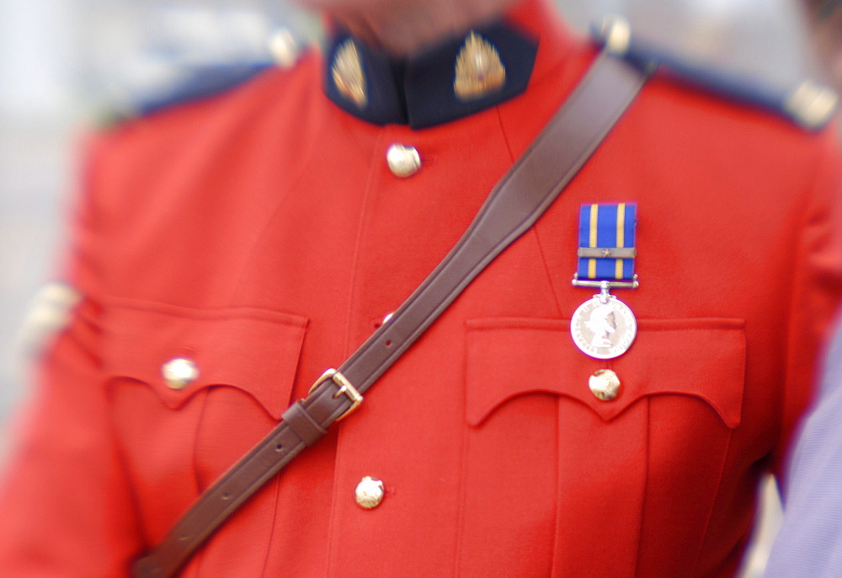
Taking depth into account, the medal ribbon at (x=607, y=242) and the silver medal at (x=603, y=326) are 1.9 in apart.
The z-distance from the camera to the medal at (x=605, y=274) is 24.8 in.
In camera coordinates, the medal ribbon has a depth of 25.0 in.
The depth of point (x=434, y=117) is 26.0 in.
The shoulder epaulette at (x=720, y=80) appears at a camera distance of 26.1 in.
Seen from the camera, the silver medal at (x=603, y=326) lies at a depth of 24.6 in.
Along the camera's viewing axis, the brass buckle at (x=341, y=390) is 24.9 in out.
